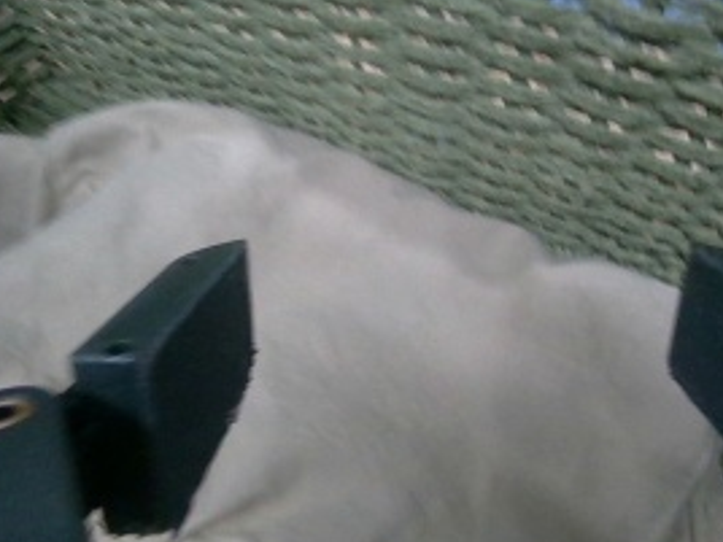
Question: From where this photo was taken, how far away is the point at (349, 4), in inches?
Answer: 6.9 in

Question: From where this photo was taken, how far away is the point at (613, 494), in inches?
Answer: 5.0 in

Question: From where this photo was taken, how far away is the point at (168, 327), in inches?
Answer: 2.8 in

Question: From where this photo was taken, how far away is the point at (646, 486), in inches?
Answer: 4.8 in

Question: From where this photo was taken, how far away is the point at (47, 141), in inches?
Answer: 8.7 in

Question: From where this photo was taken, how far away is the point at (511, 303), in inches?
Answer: 7.2 in

